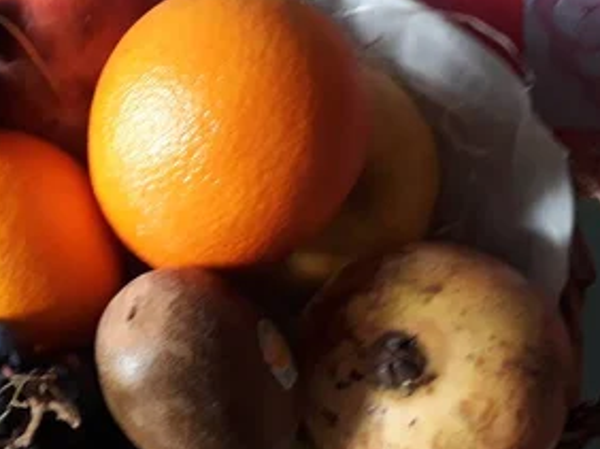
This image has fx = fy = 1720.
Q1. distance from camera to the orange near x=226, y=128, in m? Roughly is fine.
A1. 0.50 meters

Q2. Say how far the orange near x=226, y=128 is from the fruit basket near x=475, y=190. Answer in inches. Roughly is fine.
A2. 5 inches

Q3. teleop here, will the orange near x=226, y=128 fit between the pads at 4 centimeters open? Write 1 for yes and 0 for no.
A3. 0

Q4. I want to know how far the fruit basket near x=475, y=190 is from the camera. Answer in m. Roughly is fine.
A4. 0.60 meters

